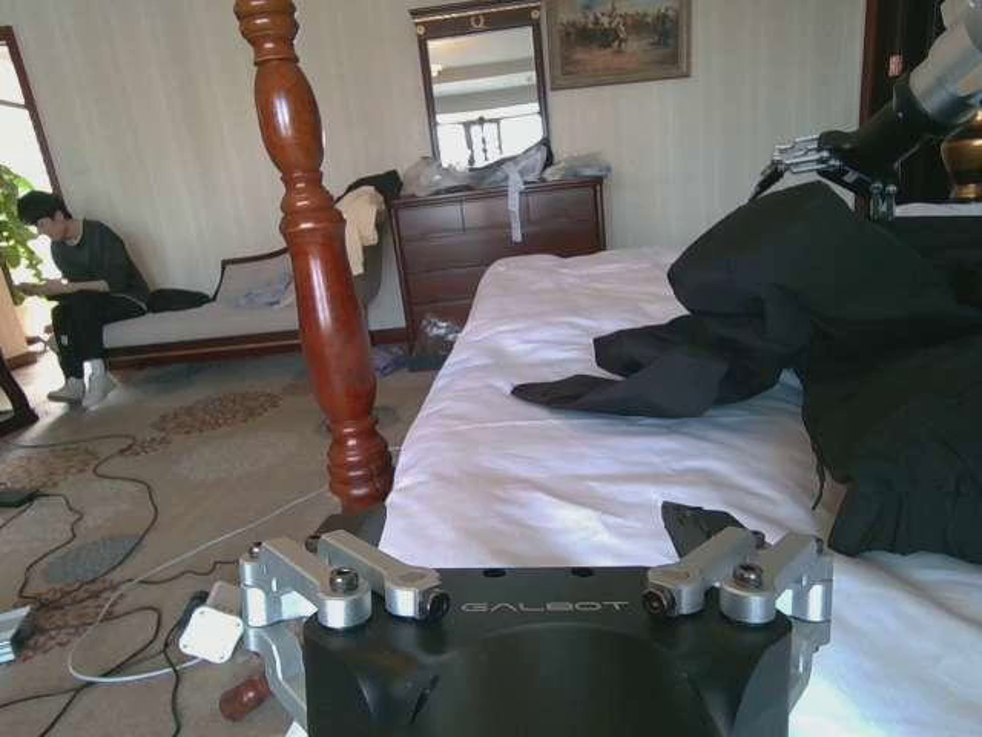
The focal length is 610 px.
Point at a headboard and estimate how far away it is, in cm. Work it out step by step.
Position in the image: (312, 226)
Endpoints: (290, 256), (344, 245)
Apparent size = √((344 - 290)² + (256 - 245)²) = 55 px
True size ≈ 7.4 cm
Depth = focal length · true size / apparent size = 610 · 7.4 / 55 = 82.1 cm
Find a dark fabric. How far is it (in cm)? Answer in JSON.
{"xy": [80, 315], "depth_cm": 319.7}
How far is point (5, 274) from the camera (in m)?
4.64
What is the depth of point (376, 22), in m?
3.49
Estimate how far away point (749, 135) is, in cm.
359.8
